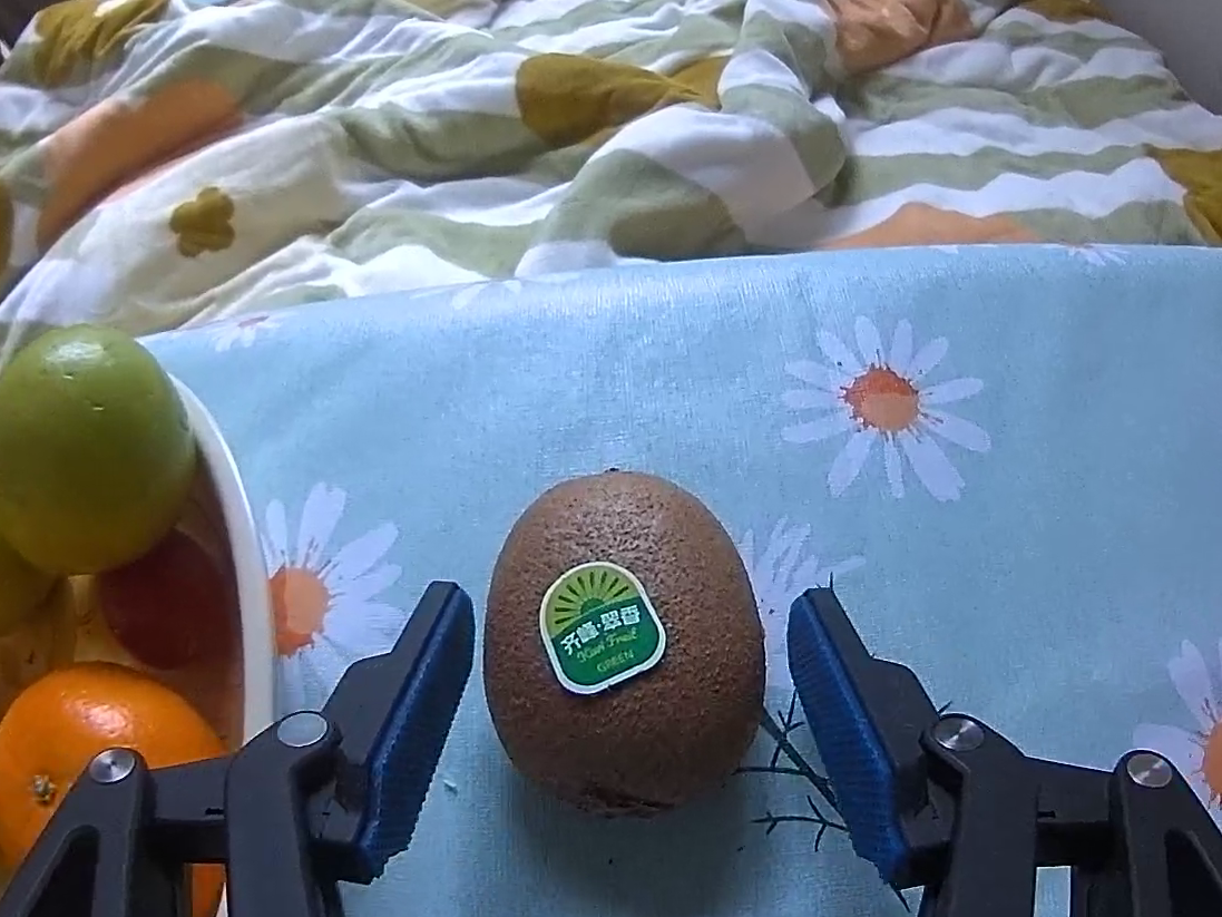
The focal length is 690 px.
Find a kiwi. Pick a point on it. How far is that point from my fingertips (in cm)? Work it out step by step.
Where the fingertips would meet: pixel (632, 602), depth: about 13.1 cm
Kiwi: pixel (625, 640), depth: about 10.1 cm
Ahead = object depth - fingertip depth = 10.1 - 13.1 = -3.0 cm
Right of the fingertips: about -0.1 cm
Down from the fingertips: about -0.2 cm
Straight-line distance = sqrt(ahead^2 + right^2 + down^2) = sqrt((-3.0)^2 + (-0.1)^2 + (-0.2)^2) = 3.0 cm
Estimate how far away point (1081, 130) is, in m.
0.51
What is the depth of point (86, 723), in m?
0.08
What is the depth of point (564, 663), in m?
0.10
